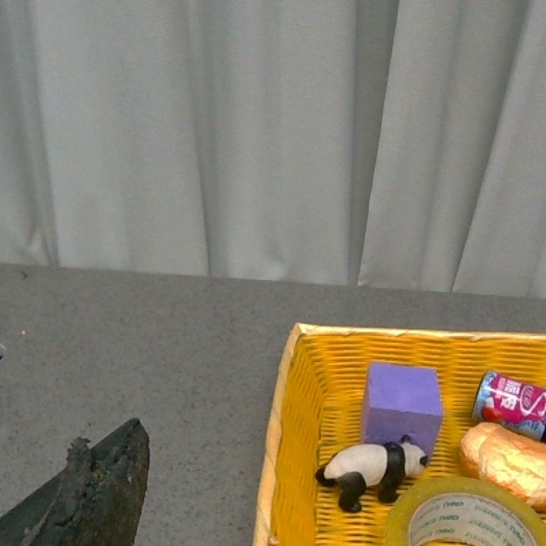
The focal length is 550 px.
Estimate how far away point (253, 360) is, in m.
0.588
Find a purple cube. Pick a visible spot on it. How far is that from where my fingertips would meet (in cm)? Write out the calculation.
Where the fingertips would meet: pixel (375, 436), depth ≈ 10.2 cm
Purple cube: pixel (401, 394), depth ≈ 44.4 cm
Forward = object depth - fingertip depth = 44.4 - 10.2 = 34.2 cm
Right of the fingertips ≈ 5.5 cm
Down from the fingertips ≈ 2.8 cm
Straight-line distance = √(forward² + right² + down²) = √(34.2² + 5.5² + 2.8²) = 34.8 cm
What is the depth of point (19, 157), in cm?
67.6
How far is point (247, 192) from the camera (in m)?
0.677
